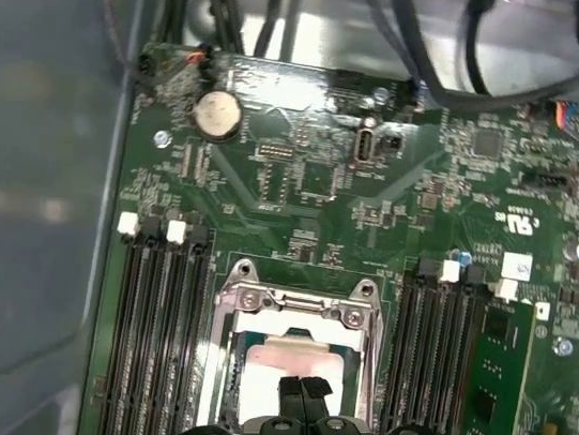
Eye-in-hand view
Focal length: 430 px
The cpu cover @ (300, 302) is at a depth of 186 millimetres.
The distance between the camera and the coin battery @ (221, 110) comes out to 188 millimetres.
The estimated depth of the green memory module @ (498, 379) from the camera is 169 millimetres.
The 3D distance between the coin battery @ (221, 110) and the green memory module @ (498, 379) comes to 160 millimetres.
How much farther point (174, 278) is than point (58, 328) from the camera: 27 millimetres.
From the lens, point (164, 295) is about 186 millimetres away.
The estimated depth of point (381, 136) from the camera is 195 millimetres.
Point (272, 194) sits 193 millimetres from the camera.
